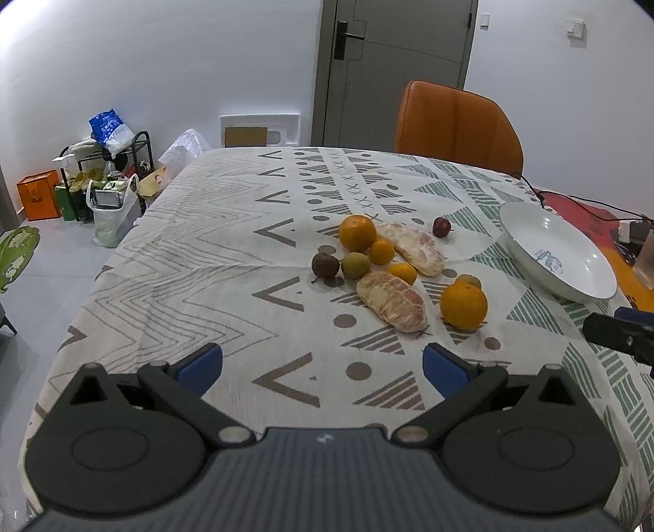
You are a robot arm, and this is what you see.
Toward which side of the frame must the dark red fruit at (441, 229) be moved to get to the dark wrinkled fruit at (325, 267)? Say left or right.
Left.

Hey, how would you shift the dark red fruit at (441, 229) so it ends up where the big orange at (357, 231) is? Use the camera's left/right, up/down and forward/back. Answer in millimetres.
110 millimeters to the left; 12 millimeters down; 49 millimeters back.

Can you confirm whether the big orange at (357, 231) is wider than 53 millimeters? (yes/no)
No.

